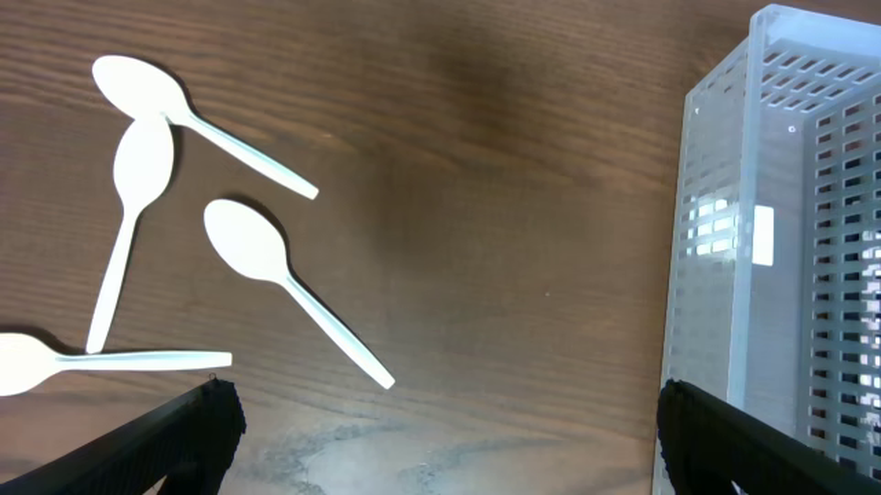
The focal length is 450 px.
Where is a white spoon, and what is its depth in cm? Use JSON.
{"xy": [242, 234], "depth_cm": 30.1}
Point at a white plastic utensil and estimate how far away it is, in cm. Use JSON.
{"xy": [145, 151], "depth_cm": 29.9}
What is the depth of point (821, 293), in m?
0.32
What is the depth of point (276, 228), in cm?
30.8
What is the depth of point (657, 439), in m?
0.31
